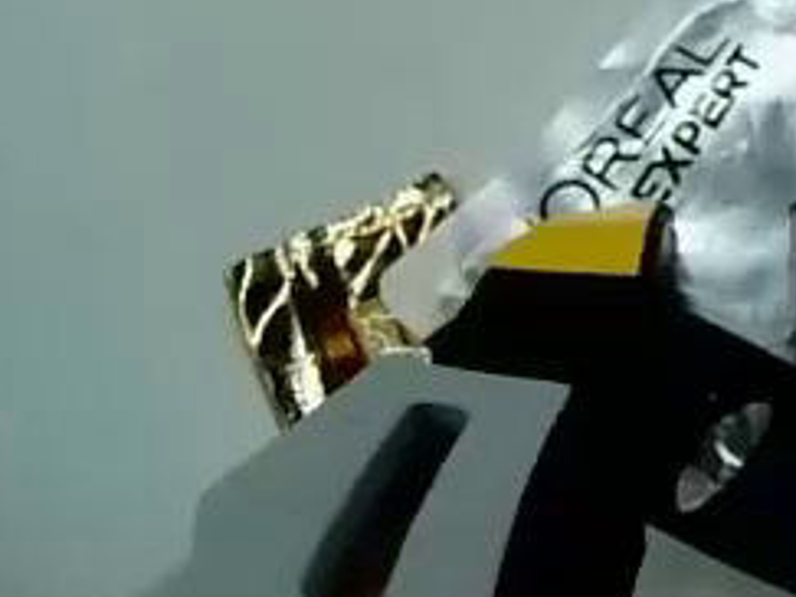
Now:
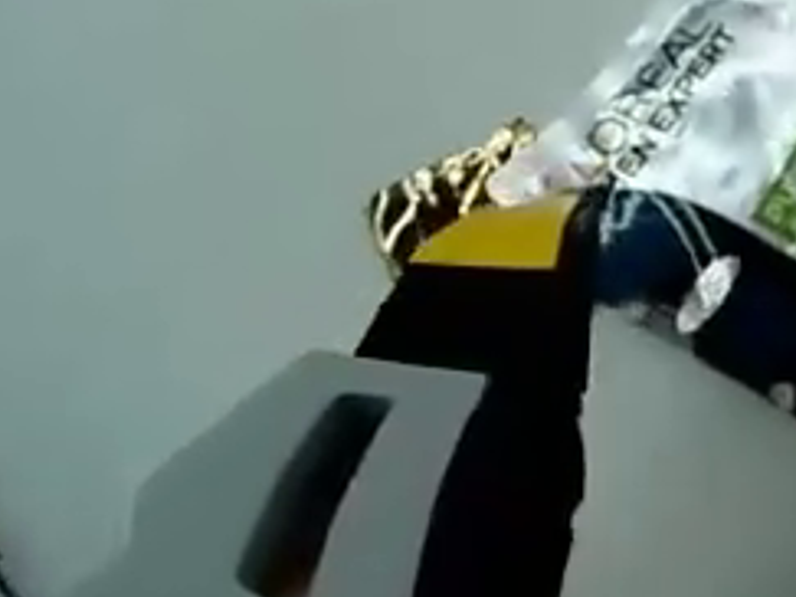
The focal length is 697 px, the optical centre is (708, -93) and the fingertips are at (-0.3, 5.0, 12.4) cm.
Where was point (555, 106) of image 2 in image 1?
[495, 158]
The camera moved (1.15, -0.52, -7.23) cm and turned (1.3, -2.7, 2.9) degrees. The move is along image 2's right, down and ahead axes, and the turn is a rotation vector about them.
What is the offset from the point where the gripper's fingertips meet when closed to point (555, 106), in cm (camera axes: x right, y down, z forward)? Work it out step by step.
Match in image 1: (495, 158)
Lens distortion: large, but it has little effect on this depth
With the camera's turn undone = (495, 158) rotated by (-1.3, 2.7, -2.9) degrees = (542, 182)
Disparity in y = 182 − 106 = 76 px
Pixels from centre = 182 − (-93) = 275 px
Depth = (focal length × move down − pixels from centre × move ahead) ÷ disparity = (697 × (-0.52) − 275 × (-7.23)) ÷ 76 = (-362.44 − (-1988.25)) ÷ 76 = 1625.81 ÷ 76 = 21.4 cm
Right of the camera ≈ -5.0 cm
Down from the camera ≈ 6.4 cm
Offset = (right, down, depth) − fingertips = (-5.0, 6.4, 21.4) − (-0.3, 5.0, 12.4) = (-4.7, 1.4, 9.0) cm
Is that point where the fingertips would close? no
